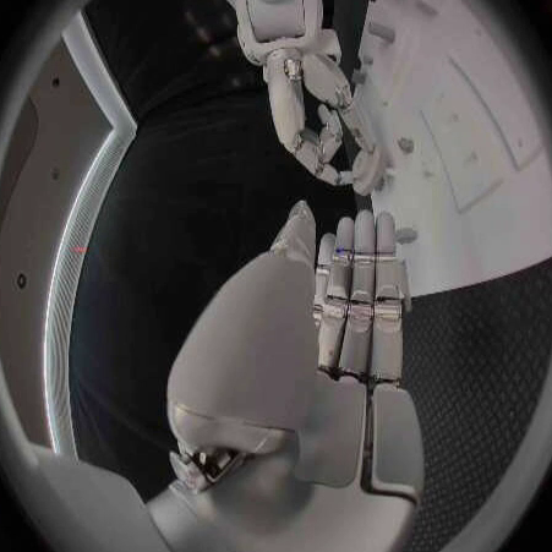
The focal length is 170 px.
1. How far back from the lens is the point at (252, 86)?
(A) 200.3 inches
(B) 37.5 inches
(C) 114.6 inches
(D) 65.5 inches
B
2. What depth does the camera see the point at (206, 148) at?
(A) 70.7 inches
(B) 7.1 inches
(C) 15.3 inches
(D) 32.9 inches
D
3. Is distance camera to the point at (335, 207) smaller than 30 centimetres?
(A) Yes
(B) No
B
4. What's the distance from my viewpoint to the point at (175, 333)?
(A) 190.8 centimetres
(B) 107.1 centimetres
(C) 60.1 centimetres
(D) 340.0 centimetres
C
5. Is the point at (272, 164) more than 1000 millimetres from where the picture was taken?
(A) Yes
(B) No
B
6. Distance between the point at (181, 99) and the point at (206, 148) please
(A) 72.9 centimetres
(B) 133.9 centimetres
A
